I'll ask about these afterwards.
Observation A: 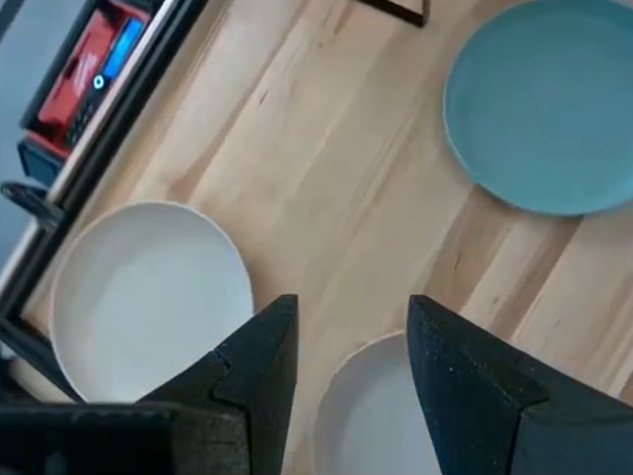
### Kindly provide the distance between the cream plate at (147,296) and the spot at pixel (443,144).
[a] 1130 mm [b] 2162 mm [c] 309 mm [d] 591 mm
c

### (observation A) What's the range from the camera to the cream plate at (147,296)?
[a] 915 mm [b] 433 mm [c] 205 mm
b

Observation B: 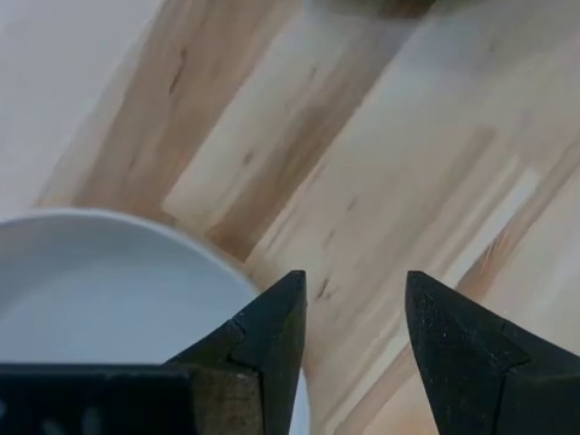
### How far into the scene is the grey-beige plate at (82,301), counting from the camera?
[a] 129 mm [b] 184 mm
b

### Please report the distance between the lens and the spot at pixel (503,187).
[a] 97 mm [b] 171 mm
b

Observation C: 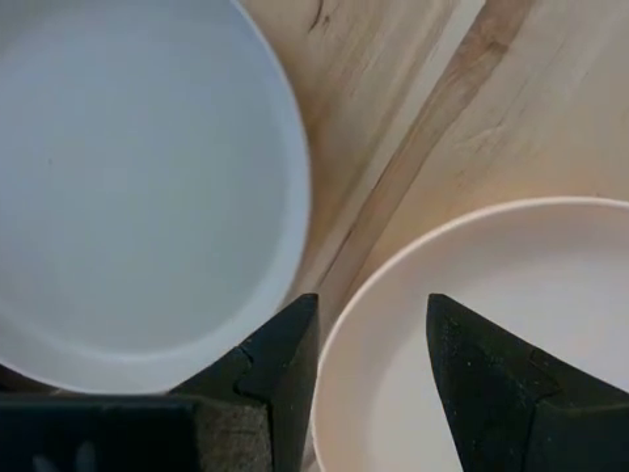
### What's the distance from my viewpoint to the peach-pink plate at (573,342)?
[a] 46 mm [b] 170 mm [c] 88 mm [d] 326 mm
b

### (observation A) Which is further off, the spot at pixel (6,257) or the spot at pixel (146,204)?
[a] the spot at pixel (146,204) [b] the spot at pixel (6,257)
b

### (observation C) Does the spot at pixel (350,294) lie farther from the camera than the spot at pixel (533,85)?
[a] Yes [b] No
a

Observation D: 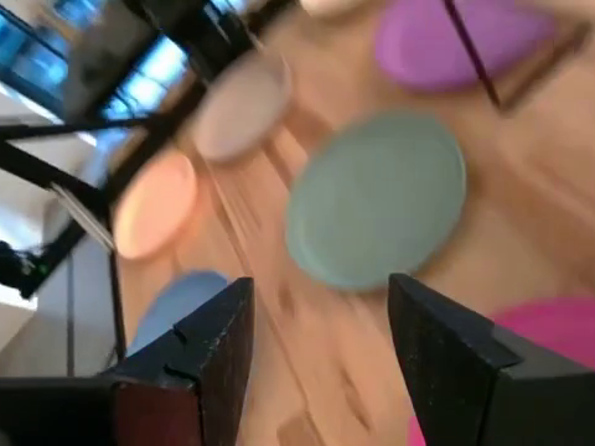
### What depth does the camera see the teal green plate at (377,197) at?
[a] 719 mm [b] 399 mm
b

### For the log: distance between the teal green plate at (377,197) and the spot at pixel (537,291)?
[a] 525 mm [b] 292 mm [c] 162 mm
c

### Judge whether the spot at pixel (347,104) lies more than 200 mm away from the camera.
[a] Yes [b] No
a

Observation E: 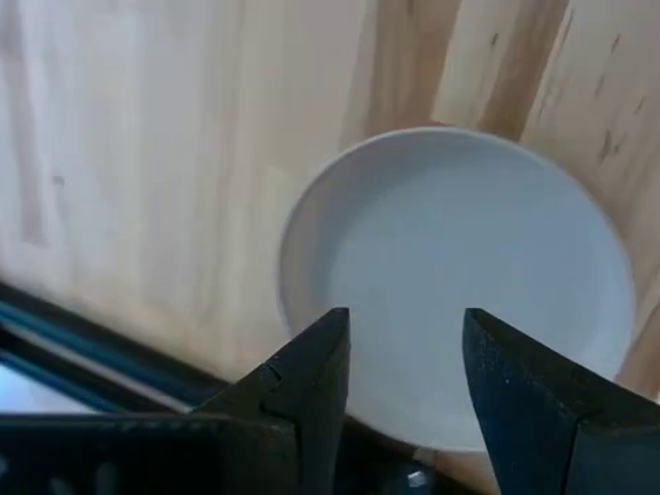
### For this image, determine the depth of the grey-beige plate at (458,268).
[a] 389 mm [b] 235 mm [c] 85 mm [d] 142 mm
b

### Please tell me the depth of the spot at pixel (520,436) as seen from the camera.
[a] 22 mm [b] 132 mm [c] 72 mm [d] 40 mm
c

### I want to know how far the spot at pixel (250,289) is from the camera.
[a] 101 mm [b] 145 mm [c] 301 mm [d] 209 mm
c

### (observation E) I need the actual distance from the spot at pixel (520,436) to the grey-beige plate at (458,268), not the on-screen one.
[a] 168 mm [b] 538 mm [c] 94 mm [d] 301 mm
a

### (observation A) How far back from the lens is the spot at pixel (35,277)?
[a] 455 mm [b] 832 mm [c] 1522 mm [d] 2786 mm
a

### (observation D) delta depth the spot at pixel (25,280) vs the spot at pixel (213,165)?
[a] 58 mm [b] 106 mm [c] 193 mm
c

